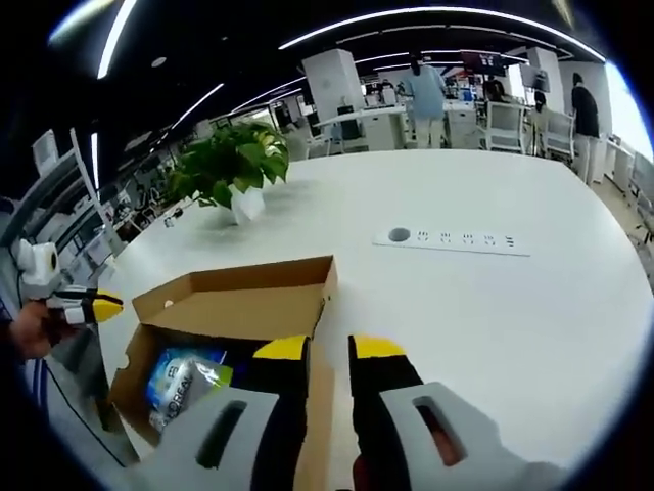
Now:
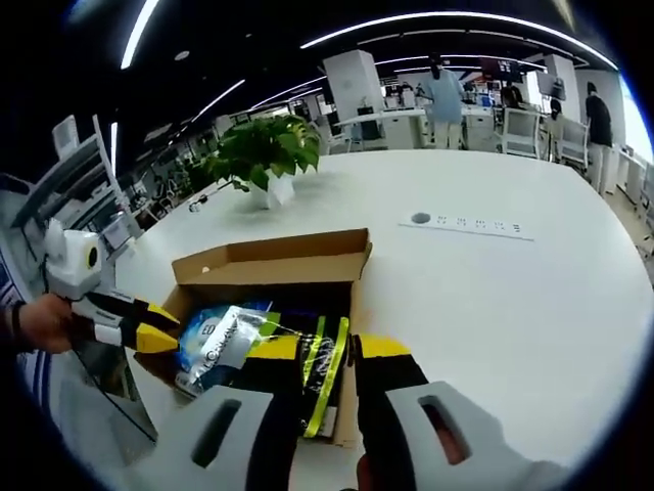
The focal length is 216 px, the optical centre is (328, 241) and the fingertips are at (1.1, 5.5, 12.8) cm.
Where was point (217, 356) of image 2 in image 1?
[178, 406]
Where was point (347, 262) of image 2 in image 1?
[309, 296]
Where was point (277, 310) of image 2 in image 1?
[229, 364]
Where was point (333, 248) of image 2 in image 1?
[296, 278]
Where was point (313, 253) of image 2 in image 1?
[275, 284]
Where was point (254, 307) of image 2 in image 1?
[209, 358]
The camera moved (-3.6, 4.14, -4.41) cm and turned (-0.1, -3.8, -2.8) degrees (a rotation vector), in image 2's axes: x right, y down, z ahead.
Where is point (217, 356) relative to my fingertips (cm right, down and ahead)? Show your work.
In image 1: (178, 406)
Lens distortion: too large to triangulate
Estimated depth ≈ 18.8 cm
Right of the camera ≈ -12.1 cm
Down from the camera ≈ 12.5 cm
From the fingertips = (right, down, depth) − fingertips = (-12.1, 12.5, 18.8) − (1.1, 5.5, 12.8) = (-13.2, 7.0, 6.0) cm
If I closed now, would that point be between the fingertips? no
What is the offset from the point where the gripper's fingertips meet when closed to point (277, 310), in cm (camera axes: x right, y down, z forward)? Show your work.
In image 1: (229, 364)
Lens distortion: too large to triangulate
Estimated depth ≈ 23.1 cm
Right of the camera ≈ -5.7 cm
Down from the camera ≈ 7.8 cm
From the fingertips = (right, down, depth) − fingertips = (-5.7, 7.8, 23.1) − (1.1, 5.5, 12.8) = (-6.8, 2.3, 10.3) cm
If I closed now, would that point be between the fingertips? no
